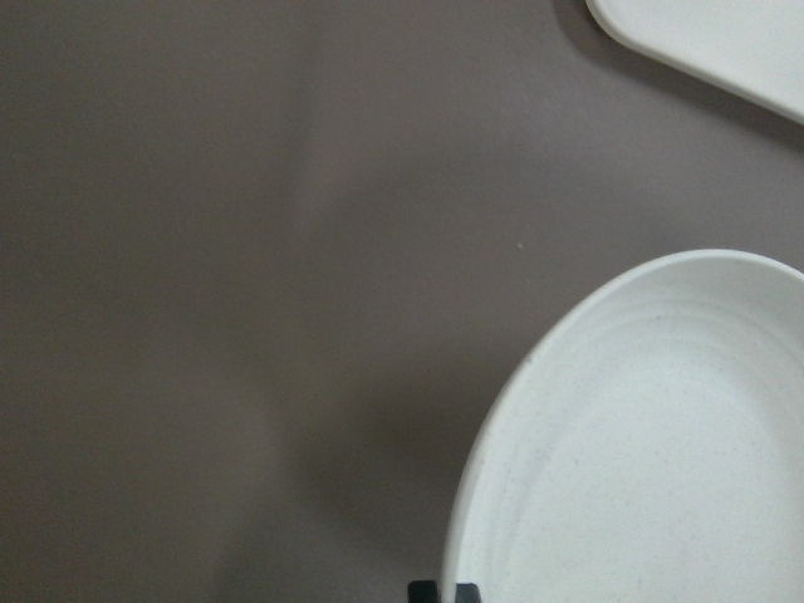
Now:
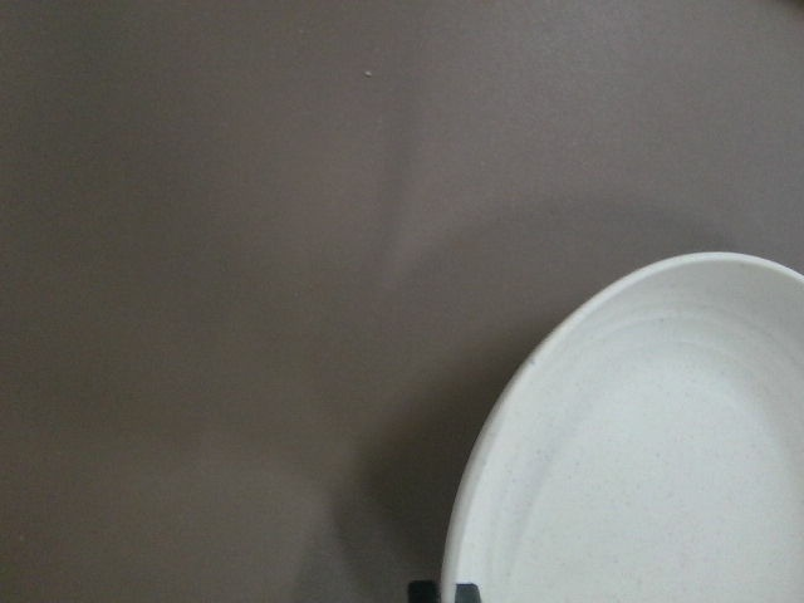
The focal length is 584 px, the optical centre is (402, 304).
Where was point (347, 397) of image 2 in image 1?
hidden
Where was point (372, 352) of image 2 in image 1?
hidden
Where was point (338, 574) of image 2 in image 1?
out of view
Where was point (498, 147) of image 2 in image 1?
hidden
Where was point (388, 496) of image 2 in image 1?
hidden
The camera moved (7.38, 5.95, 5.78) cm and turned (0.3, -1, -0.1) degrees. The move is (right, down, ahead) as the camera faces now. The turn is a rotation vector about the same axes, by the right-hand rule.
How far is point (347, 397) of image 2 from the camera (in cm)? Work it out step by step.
Match in image 1: hidden, so can't triangulate
Depth by eye ≈ 19.5 cm
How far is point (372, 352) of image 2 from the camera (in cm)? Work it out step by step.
Match in image 1: hidden, so can't triangulate
Depth by eye ≈ 19.6 cm
